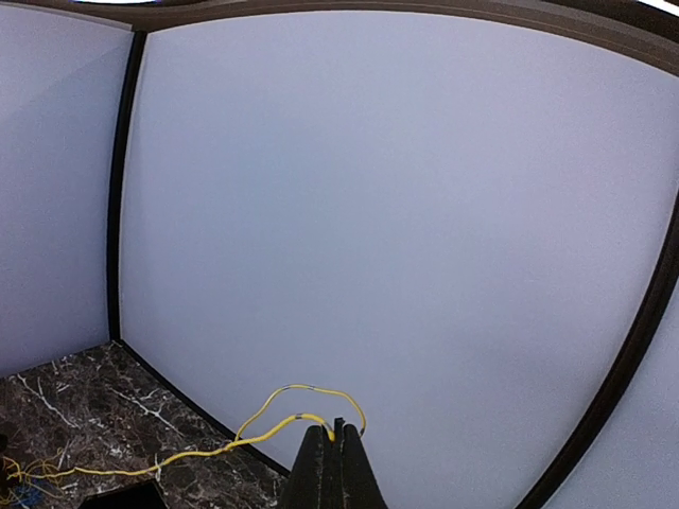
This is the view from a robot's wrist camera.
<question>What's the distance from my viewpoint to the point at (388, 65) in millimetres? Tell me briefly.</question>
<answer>Roughly 504 millimeters from the viewpoint.</answer>
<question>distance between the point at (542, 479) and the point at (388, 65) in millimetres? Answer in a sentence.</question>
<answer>They're about 714 millimeters apart.</answer>
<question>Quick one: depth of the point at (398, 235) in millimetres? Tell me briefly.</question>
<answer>Maybe 545 millimeters.</answer>
